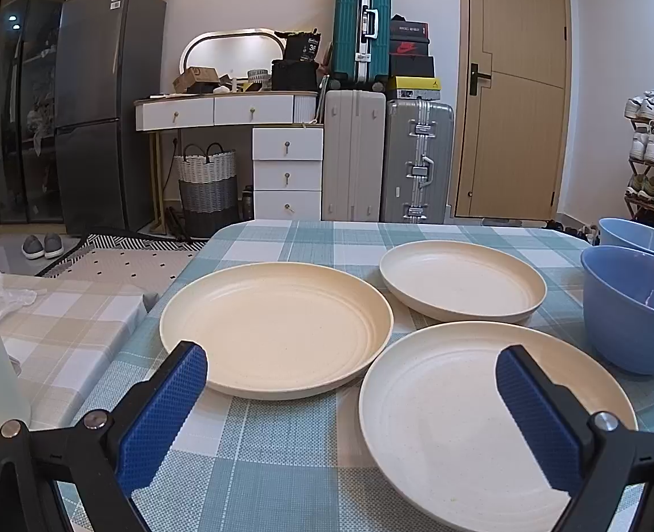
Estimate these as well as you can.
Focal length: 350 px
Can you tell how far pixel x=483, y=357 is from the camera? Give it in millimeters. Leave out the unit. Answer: 257
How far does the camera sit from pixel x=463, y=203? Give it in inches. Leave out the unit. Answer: 88.6
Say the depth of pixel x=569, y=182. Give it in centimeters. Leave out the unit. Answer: 215.0
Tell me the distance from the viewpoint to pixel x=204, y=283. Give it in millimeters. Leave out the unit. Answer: 341
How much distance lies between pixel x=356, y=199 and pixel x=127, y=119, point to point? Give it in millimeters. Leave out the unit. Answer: 1312
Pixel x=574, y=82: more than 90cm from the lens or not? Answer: Yes.
